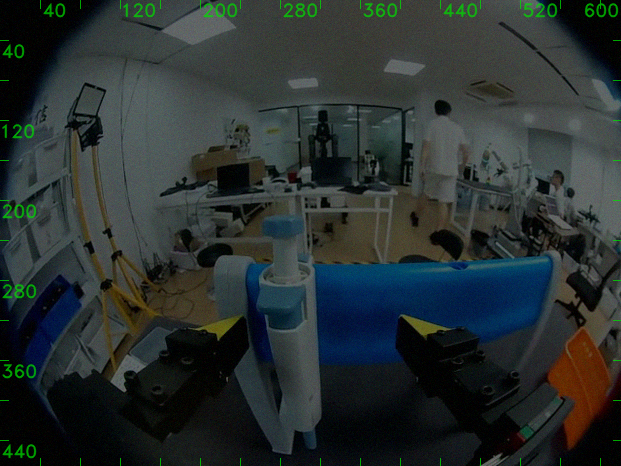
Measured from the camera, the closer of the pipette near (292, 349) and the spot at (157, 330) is the pipette near (292, 349).
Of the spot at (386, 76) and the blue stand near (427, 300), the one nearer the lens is the blue stand near (427, 300).
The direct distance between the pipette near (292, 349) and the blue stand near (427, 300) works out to 3.2 inches.
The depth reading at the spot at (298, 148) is 205.9 inches.
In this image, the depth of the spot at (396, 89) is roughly 140.6 inches.
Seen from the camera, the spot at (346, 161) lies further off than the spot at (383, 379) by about 61.6 inches.
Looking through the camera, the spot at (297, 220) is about 3.4 inches away.
